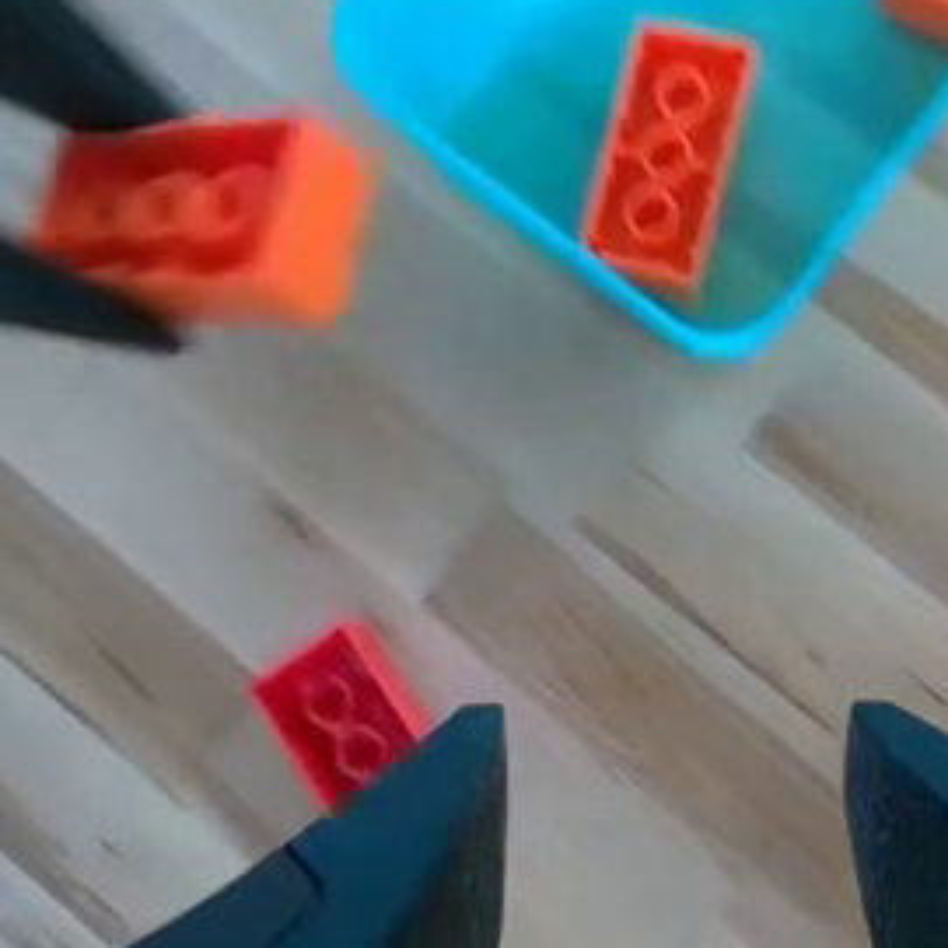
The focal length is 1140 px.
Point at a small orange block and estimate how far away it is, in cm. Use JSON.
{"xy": [204, 215], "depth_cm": 19.9}
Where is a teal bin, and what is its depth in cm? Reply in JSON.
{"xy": [494, 8], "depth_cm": 31.5}
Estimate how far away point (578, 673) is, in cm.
31.6
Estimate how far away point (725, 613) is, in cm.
31.3
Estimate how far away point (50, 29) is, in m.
0.198
